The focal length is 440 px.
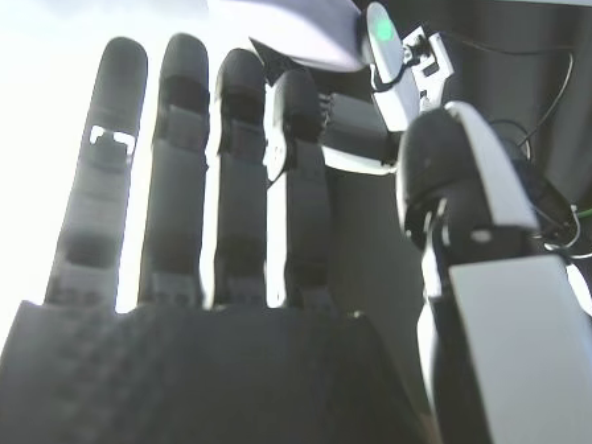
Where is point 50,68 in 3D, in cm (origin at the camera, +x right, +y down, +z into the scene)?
(-28.1, -17.6, 53.1)

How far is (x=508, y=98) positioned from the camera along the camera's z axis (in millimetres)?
991

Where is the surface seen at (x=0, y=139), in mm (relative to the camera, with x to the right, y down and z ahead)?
(-336, -93, 520)

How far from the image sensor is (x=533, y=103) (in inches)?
38.15

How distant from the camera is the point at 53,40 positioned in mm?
524

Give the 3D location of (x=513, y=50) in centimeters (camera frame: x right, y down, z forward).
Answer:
(47.7, -37.5, 97.1)

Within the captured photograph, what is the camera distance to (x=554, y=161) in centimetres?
99.8

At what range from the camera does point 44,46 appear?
0.521m

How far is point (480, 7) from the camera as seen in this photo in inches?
38.79

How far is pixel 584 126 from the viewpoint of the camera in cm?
94.0

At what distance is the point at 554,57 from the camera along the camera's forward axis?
923mm

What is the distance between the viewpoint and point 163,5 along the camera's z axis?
1.926 feet

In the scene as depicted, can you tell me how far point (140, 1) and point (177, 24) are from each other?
5.3 centimetres
